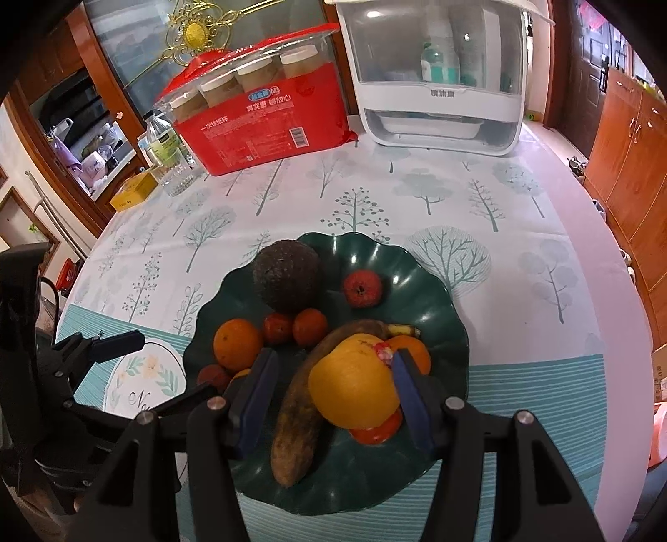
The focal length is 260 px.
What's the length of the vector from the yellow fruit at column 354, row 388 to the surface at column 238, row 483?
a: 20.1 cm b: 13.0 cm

b

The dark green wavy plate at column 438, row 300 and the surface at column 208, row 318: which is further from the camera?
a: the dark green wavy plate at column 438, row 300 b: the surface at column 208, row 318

b

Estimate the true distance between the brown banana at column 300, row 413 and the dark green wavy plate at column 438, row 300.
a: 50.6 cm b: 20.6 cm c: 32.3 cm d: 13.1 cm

d

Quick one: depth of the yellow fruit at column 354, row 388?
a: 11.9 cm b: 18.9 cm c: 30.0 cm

a

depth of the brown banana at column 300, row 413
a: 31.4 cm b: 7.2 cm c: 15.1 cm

c

